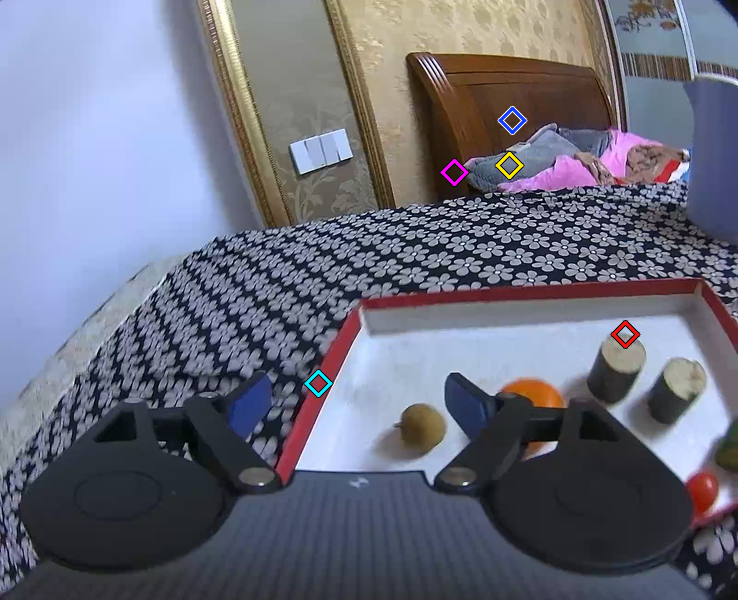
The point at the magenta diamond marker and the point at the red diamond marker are 1020 millimetres apart.
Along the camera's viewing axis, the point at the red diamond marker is 172 millimetres out.
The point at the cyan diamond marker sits 223 millimetres from the camera.
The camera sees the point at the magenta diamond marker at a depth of 1082 millimetres.
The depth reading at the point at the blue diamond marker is 1168 millimetres.
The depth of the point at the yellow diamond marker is 1003 millimetres.
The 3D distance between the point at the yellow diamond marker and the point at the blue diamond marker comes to 346 millimetres.
